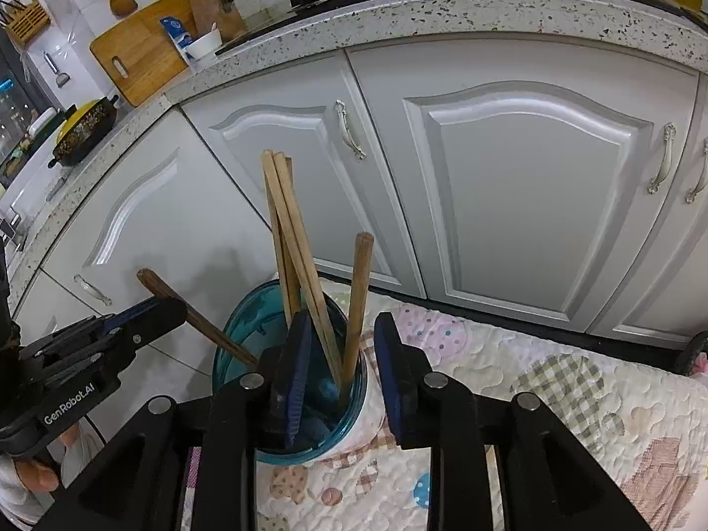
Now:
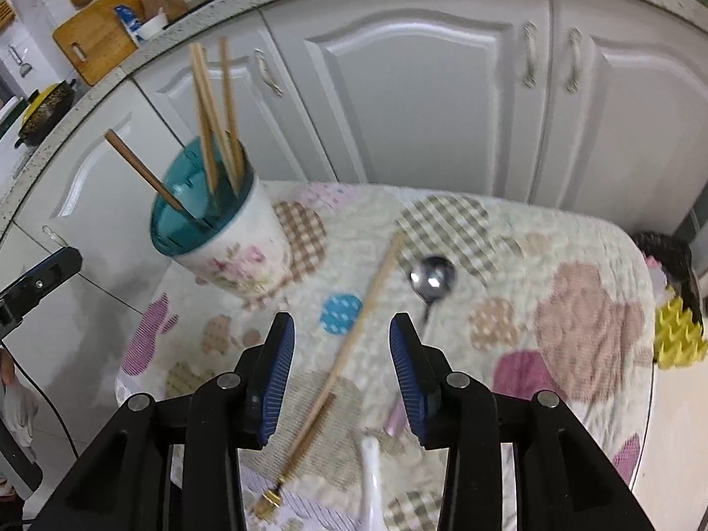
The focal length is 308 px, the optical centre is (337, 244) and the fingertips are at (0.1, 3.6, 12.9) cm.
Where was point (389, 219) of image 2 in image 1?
[503, 382]
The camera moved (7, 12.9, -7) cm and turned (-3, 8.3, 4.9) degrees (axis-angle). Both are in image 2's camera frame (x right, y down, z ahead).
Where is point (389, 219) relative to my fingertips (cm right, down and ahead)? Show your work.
Same point in image 1: (503, 382)
Lens distortion: too large to triangulate
Estimated depth ≈ 32.4 cm
Right of the camera = (x − centre x) × depth / focal length = (389 − 337) × 32.4 / 308 = 5.5 cm
Down from the camera = (y − centre y) × depth / focal length = (219 − 244) × 32.4 / 308 = -2.6 cm
Offset = (right, down, depth) − fingertips = (5.5, -2.6, 32.4) − (0.1, 3.6, 12.9) = (5.4, -6.2, 19.5) cm
If I closed now, would that point be between the fingertips? no
